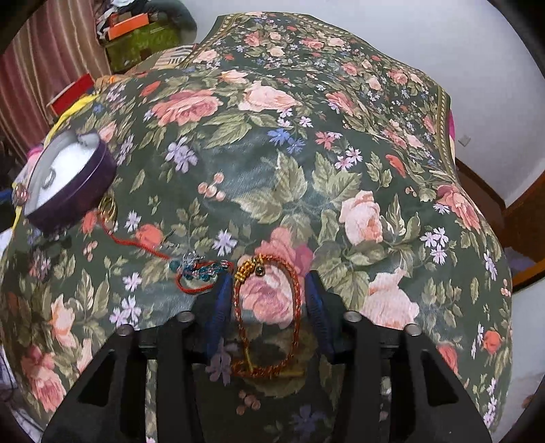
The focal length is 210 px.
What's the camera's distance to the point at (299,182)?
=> 132 mm
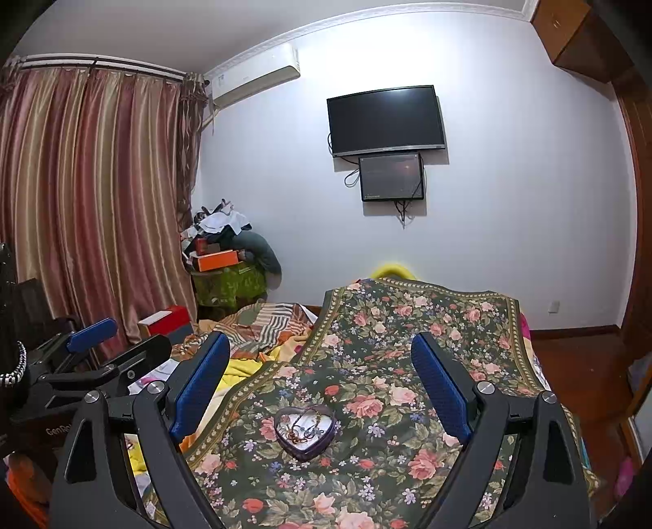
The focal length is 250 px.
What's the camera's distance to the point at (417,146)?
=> 1302 mm
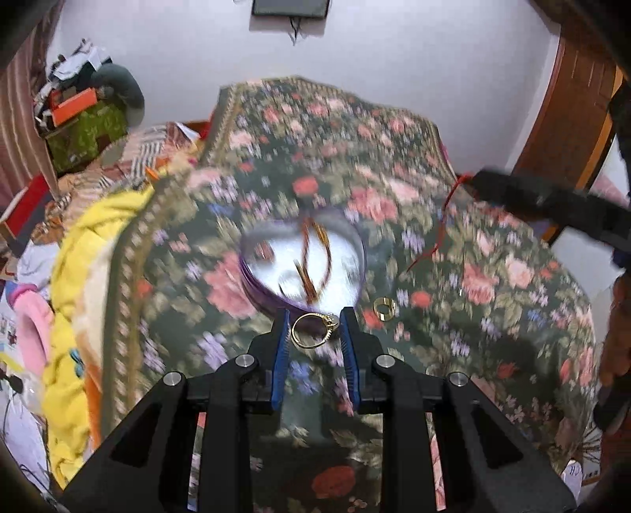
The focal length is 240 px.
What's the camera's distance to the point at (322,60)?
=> 1066 mm
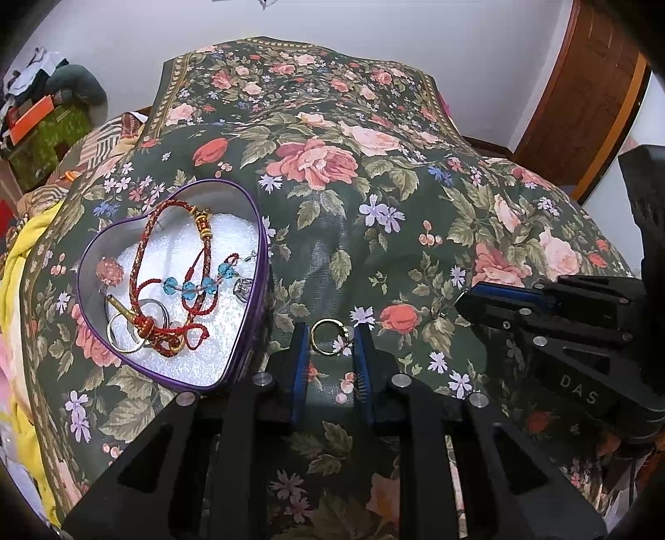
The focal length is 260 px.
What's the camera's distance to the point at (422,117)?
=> 545 mm
